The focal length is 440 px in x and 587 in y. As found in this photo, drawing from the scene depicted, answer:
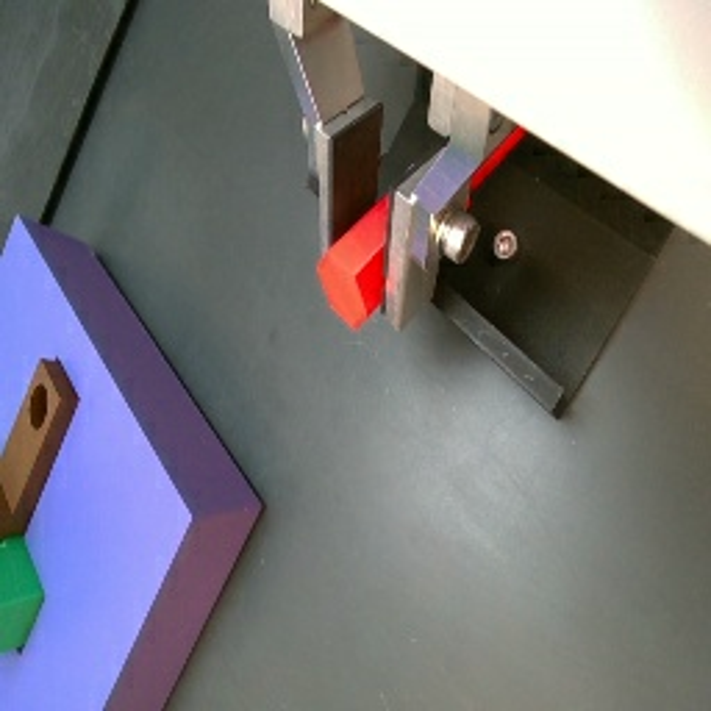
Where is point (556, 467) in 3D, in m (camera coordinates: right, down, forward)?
(0.085, 0.033, 0.175)

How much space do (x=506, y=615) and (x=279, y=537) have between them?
117mm

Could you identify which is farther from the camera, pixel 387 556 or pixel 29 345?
pixel 29 345

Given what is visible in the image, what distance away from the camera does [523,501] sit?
0.588ft

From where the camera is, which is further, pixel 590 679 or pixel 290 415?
pixel 290 415

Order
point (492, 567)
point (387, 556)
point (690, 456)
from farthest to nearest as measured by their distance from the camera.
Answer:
1. point (387, 556)
2. point (492, 567)
3. point (690, 456)

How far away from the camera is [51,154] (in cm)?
36.2

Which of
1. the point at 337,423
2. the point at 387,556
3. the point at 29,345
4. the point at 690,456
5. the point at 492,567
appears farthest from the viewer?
the point at 29,345

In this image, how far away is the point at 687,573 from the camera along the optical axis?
0.15 meters

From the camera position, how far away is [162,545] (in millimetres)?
198

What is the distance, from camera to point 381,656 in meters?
0.20

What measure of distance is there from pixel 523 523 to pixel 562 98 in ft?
0.48

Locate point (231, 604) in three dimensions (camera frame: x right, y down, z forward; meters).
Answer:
(-0.065, 0.103, 0.243)

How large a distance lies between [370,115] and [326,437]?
125 millimetres

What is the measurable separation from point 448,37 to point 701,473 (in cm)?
15.2

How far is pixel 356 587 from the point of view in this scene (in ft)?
0.69

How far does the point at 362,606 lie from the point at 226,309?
5.97 inches

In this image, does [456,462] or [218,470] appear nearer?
[456,462]

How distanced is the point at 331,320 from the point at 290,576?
10.3cm

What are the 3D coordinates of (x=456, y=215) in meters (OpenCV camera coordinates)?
(0.031, -0.030, 0.123)

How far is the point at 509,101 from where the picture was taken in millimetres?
71

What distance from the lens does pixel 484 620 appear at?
0.18 meters

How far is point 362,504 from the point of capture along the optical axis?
0.21 metres
